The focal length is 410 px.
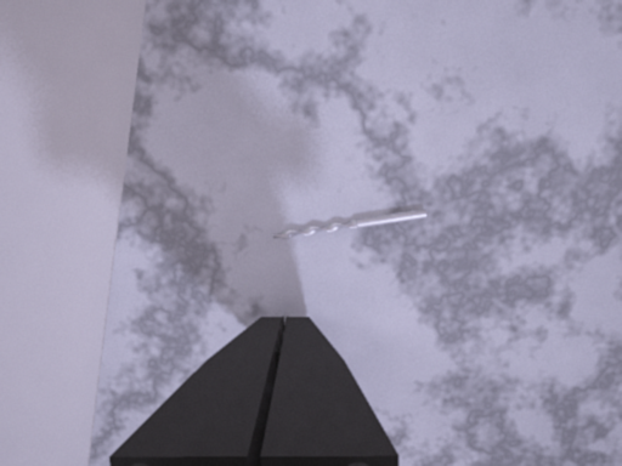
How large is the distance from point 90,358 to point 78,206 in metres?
0.059

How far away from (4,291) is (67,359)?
0.035 m

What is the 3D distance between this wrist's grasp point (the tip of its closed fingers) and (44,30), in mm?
130

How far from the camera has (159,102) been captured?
137mm

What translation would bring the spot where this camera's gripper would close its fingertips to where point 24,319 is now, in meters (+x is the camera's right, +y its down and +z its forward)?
(-0.100, -0.003, 0.006)

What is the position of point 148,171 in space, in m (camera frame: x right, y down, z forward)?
(-0.056, -0.021, 0.142)

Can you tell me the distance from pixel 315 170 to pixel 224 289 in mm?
54

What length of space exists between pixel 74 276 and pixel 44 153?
0.045 meters

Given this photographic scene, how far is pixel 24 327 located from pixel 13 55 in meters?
0.098

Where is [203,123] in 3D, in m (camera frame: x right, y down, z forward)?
(-0.036, -0.037, 0.138)

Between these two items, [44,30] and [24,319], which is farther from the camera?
[24,319]

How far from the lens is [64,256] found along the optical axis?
151 millimetres

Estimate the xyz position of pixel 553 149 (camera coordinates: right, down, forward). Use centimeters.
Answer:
(8.0, -2.8, 13.6)

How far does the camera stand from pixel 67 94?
140 millimetres

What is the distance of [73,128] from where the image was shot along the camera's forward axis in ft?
0.465

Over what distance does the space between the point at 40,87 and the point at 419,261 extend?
0.470 ft

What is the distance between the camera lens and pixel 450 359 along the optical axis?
0.151m

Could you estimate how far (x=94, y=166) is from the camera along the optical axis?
0.144 meters

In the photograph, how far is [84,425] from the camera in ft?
0.539

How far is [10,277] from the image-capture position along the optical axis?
0.153 metres

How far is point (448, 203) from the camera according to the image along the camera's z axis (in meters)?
0.140

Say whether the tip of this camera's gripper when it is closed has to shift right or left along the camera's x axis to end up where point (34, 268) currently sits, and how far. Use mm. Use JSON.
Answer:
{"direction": "left", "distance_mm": 93}
